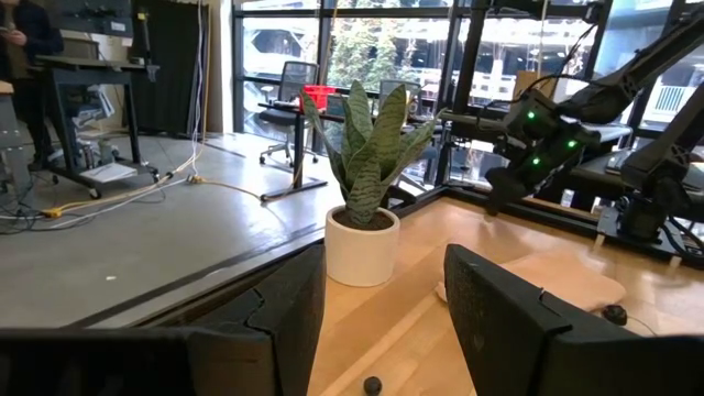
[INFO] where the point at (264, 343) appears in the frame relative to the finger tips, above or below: below
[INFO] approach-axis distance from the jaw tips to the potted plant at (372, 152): 11.9 inches
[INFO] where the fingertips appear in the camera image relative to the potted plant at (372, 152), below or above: below
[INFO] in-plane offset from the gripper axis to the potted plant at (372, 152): 0.3 inches to the right / 1.2 inches down
